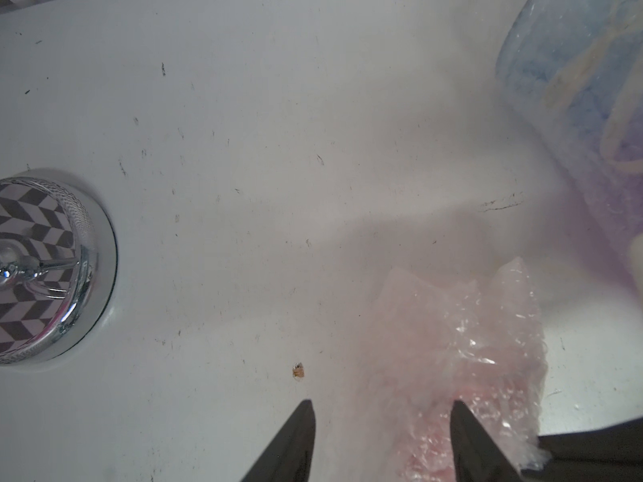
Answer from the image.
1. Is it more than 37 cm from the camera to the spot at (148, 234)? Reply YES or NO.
NO
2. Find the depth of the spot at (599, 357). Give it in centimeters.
Around 16.4 cm.
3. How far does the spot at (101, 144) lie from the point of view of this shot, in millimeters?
Depth: 281 mm.
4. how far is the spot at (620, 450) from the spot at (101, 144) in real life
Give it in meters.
It's about 0.393 m.
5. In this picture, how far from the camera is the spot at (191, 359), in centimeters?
Looks like 22.8 cm.
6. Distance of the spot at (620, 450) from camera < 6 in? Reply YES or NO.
YES
